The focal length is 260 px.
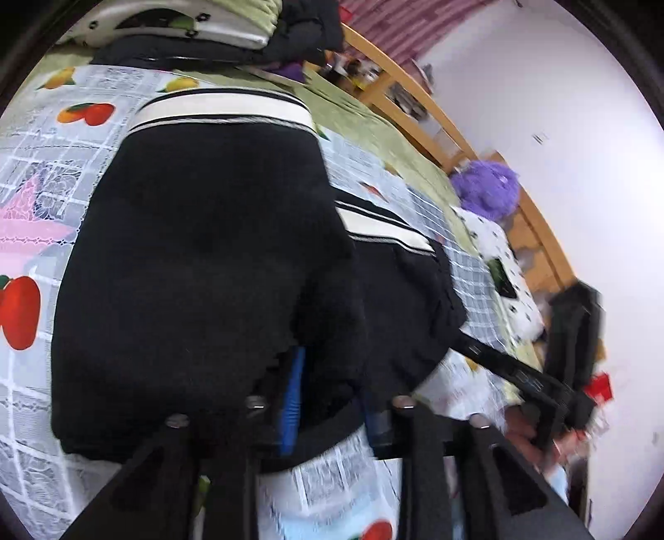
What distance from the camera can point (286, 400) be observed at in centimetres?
7.4

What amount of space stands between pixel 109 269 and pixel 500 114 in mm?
2071

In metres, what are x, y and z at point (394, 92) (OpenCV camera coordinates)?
(0.521, -1.550, 1.536)

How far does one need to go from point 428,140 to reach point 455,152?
0.725ft

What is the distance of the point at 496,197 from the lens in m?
1.035

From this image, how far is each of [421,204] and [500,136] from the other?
4.284 feet

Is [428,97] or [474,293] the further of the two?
[428,97]

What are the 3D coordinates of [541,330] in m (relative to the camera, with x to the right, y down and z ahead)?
(0.910, 0.178, 0.799)

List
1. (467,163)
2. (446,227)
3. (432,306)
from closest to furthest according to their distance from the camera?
(432,306)
(446,227)
(467,163)

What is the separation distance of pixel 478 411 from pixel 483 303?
0.324m

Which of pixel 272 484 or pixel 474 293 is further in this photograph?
pixel 474 293

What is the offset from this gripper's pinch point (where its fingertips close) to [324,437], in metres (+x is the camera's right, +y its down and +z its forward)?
(-0.003, 0.082, 0.047)

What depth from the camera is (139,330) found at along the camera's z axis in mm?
101

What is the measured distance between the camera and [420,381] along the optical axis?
28.6 centimetres

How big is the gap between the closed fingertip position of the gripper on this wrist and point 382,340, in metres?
0.148

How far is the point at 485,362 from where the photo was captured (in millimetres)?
175

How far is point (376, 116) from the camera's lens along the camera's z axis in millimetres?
817

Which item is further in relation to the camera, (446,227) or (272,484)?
(446,227)

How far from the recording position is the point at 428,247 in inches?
14.38

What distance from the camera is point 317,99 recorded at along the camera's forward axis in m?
0.580

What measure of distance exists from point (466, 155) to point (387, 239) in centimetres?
126.0

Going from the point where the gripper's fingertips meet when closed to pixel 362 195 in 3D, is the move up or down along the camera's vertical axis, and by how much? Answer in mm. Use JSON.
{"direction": "up", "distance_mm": 191}

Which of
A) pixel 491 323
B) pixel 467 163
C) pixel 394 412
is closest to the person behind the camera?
pixel 394 412

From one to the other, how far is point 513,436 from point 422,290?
0.226 meters

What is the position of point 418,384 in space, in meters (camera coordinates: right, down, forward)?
(0.110, 0.116, 0.282)

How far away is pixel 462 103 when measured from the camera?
1403 mm

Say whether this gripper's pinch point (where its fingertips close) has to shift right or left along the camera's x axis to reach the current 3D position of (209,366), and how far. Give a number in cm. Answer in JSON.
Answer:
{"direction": "left", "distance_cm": 6.0}
